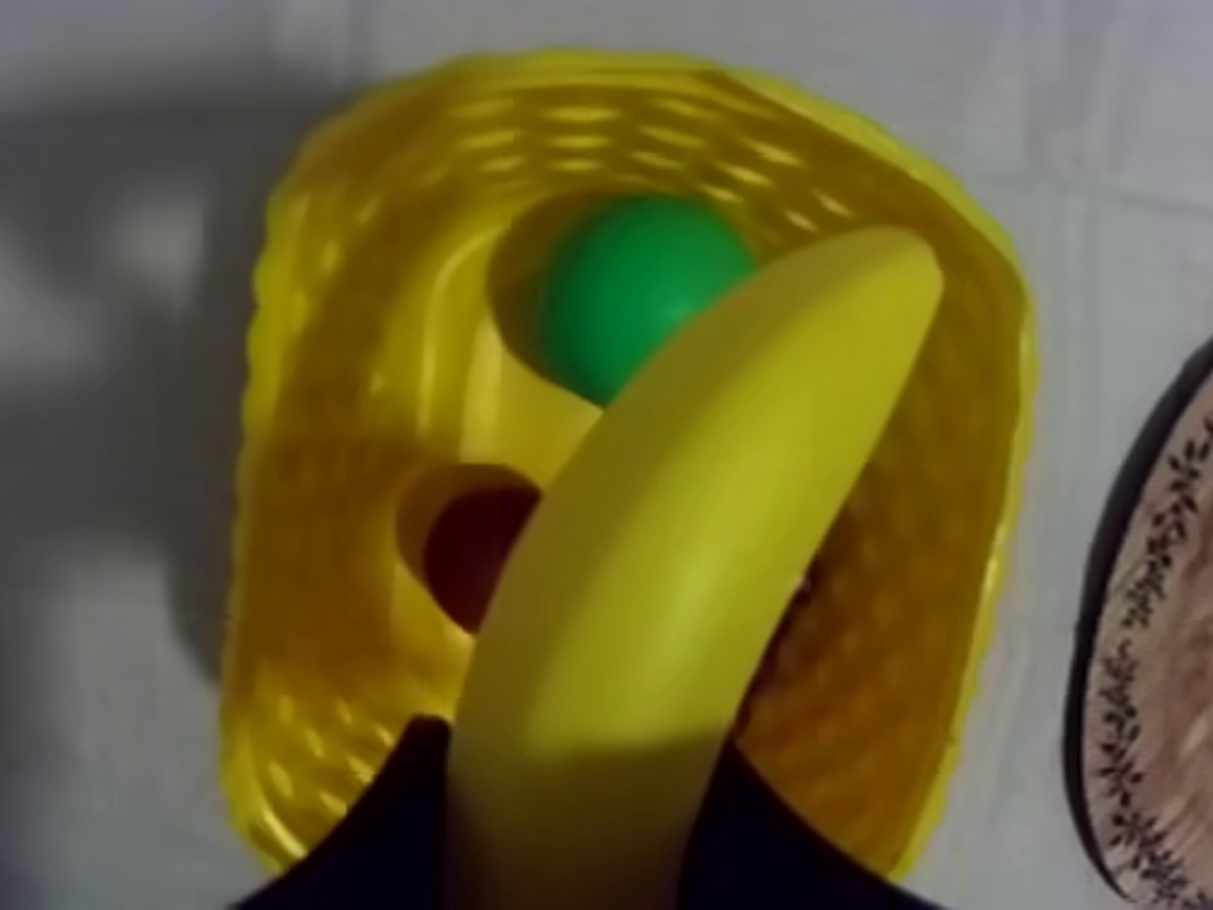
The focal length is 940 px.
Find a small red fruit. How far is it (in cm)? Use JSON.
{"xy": [483, 538], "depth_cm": 27.5}
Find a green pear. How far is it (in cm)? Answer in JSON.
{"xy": [635, 286], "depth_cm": 25.1}
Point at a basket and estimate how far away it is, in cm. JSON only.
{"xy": [306, 364], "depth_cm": 23.1}
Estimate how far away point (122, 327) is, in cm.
30.5
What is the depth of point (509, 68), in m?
0.215
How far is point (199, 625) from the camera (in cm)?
32.1
